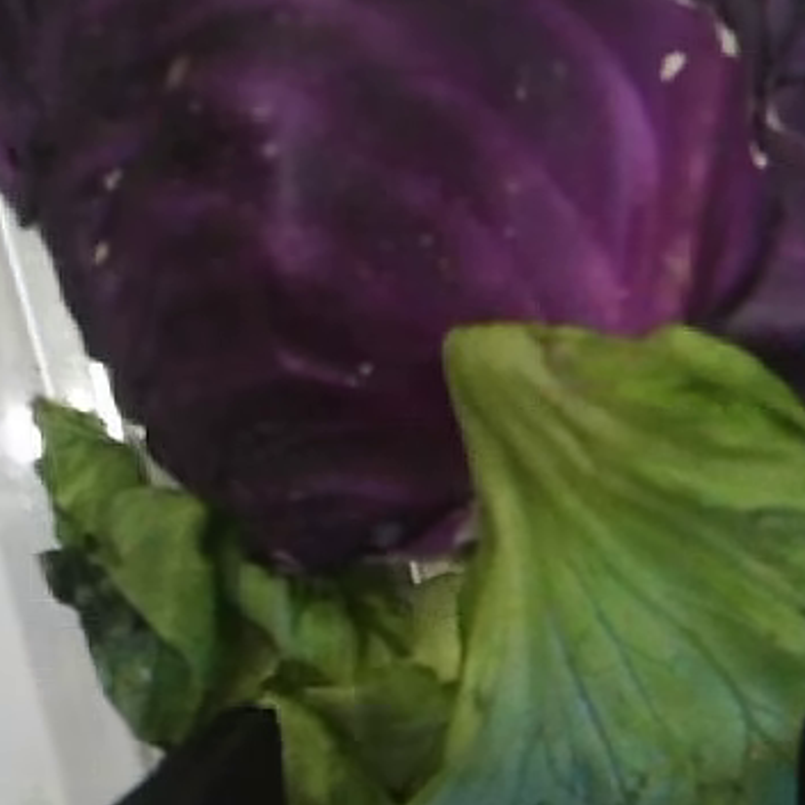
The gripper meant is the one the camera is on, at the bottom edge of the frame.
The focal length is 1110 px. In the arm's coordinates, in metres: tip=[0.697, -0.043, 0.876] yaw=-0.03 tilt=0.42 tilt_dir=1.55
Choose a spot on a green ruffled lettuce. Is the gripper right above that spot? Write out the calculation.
Green ruffled lettuce: at (721, 659)
Where the gripper would land: (541, 769)
Error right in the picture ≈ 0.022 m
Error up in the picture ≈ 0.013 m
Picture right, in the arm's axes = (cos(yaw), sin(yaw)) = (cos(-0.03), sin(-0.03)) = (1.000, -0.030)
Picture up, in the arm's axes = (-sin(yaw), cos(yaw)) = (0.030, 1.000)
Move = error right * picture right + error up * picture up = 0.022 * (1.000, -0.030) + 0.013 * (0.030, 1.000) = (0.022, 0.012) m
Goal = tip + move = (0.697, -0.043) + (0.022, 0.012) = (0.719, -0.031) m
Length of the move = sqrt(0.022^2 + 0.012^2) = 0.025 m
Lined up (within 0.02 m)? 0.025 >= 0.02, so no
